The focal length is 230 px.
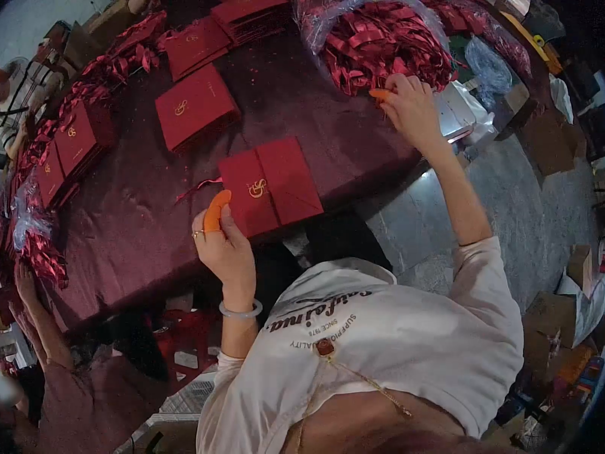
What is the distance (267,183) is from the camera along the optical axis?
36.6 cm

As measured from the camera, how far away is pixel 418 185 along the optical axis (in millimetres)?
1137

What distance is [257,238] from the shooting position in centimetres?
84.5

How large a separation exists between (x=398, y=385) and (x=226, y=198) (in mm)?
282

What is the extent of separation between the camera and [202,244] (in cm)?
26.1

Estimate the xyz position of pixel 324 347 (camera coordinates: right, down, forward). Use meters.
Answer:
(0.027, 0.138, 0.240)

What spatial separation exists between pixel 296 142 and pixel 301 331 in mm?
292

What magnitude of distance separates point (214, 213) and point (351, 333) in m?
0.216

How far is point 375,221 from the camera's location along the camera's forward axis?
1.137 m

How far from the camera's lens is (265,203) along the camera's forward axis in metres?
0.363

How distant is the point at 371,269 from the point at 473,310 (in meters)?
0.314

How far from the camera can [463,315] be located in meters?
0.198

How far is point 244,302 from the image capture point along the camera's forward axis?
0.307 meters

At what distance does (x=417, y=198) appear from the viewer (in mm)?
1126

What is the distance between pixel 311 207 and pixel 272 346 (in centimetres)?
21.7

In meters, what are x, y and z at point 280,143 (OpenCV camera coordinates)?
(-0.035, -0.141, 0.375)

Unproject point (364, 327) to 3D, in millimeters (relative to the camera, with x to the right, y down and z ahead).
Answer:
(72, 112, 239)

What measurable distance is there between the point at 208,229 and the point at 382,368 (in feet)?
0.803
